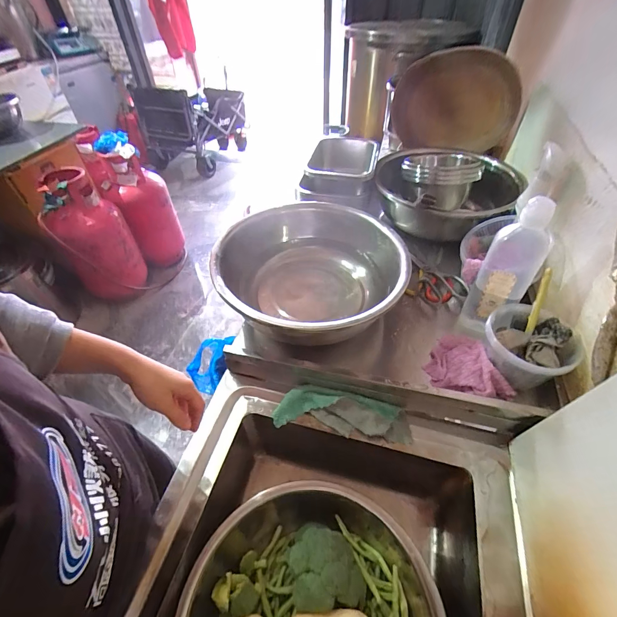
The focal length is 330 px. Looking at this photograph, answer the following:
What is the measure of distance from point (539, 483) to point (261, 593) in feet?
1.578

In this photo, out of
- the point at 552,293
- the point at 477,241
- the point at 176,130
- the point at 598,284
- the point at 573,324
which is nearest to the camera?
the point at 598,284

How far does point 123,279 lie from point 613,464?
1.848 m

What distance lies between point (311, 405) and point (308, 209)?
462mm

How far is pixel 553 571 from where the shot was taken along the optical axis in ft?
1.406

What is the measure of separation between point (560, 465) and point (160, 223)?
1964 mm

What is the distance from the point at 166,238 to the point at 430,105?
1.506 m

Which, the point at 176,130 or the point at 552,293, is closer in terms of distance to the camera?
the point at 552,293

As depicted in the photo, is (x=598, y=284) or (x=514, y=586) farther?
(x=598, y=284)

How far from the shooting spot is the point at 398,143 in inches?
45.92

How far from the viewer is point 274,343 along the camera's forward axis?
651 millimetres

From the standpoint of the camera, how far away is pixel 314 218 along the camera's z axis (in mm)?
815

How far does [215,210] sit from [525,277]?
2.389 meters

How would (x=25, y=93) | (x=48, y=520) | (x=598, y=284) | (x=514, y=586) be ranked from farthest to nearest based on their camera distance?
(x=25, y=93) > (x=598, y=284) > (x=514, y=586) > (x=48, y=520)

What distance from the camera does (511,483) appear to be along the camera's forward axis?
1.735ft

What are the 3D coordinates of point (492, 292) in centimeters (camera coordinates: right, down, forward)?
(33.1, -2.9, 59.8)

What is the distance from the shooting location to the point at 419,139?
3.785 feet

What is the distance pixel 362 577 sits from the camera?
1.823 ft

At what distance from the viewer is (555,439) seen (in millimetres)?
476

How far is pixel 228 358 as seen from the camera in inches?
25.01

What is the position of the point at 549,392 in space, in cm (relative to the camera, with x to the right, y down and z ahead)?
(42.6, 14.8, 58.5)

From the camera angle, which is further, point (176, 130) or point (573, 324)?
point (176, 130)

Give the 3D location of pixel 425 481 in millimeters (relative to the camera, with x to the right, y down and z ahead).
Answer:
(232, 341, 654)
